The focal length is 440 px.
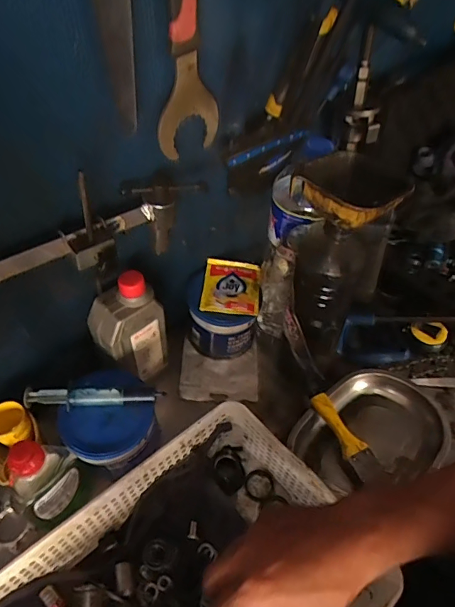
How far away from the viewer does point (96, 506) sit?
443 millimetres

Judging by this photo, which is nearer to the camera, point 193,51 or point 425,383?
point 193,51

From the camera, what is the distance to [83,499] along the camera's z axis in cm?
51.2

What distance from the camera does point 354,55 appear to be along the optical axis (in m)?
0.536

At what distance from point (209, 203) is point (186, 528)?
0.392 m

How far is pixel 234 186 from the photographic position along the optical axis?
575 millimetres

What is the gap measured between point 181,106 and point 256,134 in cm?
9.3

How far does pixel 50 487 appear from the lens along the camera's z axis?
17.40 inches

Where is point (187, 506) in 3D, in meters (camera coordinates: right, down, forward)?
(-0.044, 0.225, 0.489)

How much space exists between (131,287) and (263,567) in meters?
0.308

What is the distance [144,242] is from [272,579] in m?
0.362

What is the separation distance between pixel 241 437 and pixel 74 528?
0.208 m

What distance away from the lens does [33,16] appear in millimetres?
355

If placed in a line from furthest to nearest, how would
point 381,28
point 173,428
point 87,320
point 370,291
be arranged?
1. point 370,291
2. point 173,428
3. point 87,320
4. point 381,28

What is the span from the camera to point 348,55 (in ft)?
1.770

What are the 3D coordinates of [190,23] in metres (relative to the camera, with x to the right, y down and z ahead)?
(-0.033, -0.248, 0.390)

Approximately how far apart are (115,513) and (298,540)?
22.3 cm

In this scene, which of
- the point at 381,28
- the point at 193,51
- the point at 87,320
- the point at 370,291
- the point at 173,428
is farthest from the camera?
the point at 370,291

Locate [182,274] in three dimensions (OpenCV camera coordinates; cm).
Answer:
(-6.1, -3.9, 60.1)

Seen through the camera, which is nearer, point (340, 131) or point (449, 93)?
point (340, 131)

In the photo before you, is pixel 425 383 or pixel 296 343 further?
pixel 425 383

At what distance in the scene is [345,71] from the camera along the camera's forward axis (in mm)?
516

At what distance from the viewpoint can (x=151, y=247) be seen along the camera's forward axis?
0.531 m
